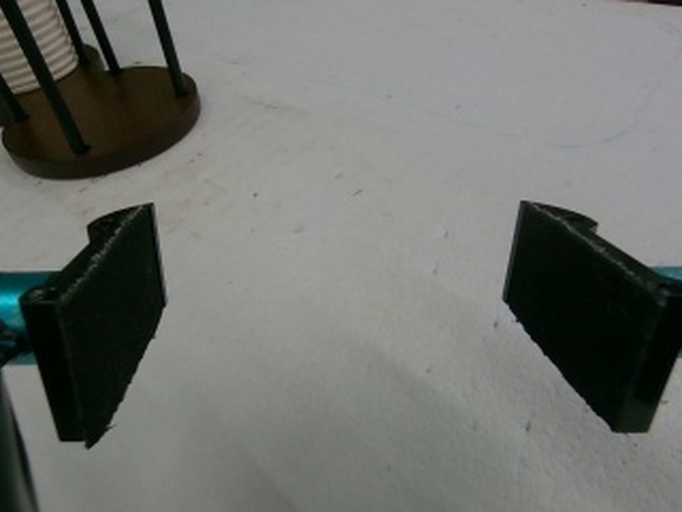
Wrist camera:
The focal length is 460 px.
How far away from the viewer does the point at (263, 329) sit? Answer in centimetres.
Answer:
15.0cm
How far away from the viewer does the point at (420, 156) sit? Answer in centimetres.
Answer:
21.5cm
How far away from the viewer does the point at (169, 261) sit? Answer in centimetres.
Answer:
17.3cm
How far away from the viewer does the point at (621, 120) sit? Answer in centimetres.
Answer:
23.0cm
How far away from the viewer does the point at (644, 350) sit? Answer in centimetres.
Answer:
7.4cm
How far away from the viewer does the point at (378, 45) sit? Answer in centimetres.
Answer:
30.9cm
